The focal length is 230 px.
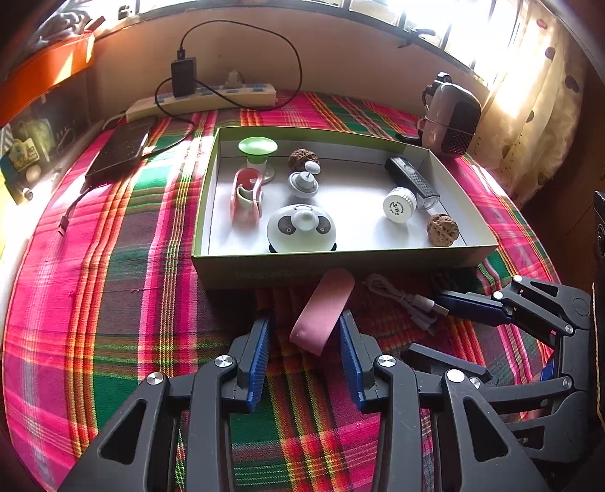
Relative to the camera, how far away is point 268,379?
0.110m

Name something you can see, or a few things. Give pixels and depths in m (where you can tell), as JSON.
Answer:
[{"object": "green-topped stand", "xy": [258, 148], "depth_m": 0.171}, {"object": "dark power bank", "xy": [117, 151], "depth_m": 0.187}, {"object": "black bike light", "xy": [411, 177], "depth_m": 0.203}, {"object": "white USB cable", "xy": [400, 298]}, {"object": "white cap", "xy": [398, 204], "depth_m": 0.178}, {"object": "panda-faced dome", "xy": [300, 229], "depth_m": 0.143}]

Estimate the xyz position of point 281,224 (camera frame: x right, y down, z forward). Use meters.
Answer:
(-0.013, -0.020, 0.144)

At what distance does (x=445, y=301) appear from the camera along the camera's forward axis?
0.432 ft

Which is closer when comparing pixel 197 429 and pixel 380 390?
pixel 197 429

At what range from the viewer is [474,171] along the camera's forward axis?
13.49 inches

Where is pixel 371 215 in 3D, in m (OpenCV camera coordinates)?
(0.059, -0.036, 0.192)

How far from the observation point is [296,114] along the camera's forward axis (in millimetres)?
310

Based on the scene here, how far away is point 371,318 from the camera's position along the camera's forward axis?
139 millimetres

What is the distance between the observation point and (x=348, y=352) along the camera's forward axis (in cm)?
8.9

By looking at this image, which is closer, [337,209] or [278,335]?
[278,335]

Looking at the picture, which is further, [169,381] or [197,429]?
[169,381]

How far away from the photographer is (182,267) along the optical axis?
0.138m

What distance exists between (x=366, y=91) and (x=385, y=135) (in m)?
0.213

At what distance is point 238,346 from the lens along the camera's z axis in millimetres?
91

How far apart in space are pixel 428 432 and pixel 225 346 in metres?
0.134

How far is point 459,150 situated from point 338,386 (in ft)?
1.321

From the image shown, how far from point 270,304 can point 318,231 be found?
0.177 ft
